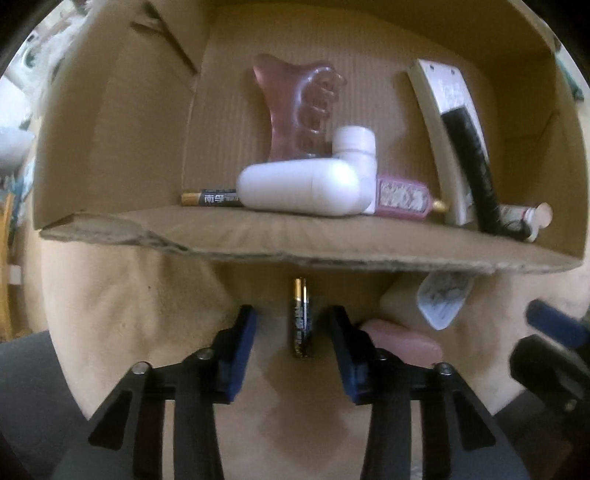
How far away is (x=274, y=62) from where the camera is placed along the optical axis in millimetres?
104

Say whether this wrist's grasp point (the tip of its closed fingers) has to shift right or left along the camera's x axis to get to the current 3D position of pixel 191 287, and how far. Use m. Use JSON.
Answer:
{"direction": "left", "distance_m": 0.054}

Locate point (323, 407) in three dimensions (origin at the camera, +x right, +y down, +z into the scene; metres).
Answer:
(0.019, 0.093, 0.111)

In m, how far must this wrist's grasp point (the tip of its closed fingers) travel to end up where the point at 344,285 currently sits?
0.034

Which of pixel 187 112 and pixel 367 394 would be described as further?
pixel 187 112

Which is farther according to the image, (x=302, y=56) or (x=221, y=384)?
(x=302, y=56)

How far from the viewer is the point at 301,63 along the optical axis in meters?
0.112

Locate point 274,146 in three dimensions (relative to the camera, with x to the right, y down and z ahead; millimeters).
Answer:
(-10, -58, 118)

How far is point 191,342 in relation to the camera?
0.110 m

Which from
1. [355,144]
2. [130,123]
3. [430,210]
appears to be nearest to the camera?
[130,123]

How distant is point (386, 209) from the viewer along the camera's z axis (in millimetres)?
121

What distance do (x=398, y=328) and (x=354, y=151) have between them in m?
0.100

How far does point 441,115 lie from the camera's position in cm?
10.3

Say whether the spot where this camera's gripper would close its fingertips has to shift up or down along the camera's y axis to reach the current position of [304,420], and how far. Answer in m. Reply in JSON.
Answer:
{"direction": "down", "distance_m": 0.067}

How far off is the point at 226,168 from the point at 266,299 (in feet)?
0.252

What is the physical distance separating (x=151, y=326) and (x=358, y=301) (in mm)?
120

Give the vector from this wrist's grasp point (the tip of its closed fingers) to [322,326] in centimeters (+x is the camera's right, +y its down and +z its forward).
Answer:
(1.6, 0.6, -1.3)

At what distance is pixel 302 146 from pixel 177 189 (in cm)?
7.5

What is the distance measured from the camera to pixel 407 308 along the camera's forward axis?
9.8cm

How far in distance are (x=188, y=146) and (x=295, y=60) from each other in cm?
9.0

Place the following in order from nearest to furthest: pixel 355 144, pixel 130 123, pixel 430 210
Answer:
pixel 130 123 < pixel 355 144 < pixel 430 210

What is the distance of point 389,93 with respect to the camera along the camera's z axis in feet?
0.387

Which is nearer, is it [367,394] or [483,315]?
[367,394]

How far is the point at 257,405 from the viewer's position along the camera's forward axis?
0.109 m

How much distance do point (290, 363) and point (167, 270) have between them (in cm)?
8.5

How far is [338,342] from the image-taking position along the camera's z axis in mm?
96

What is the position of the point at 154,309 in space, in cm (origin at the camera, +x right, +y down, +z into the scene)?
(-7.9, 3.4, 11.0)
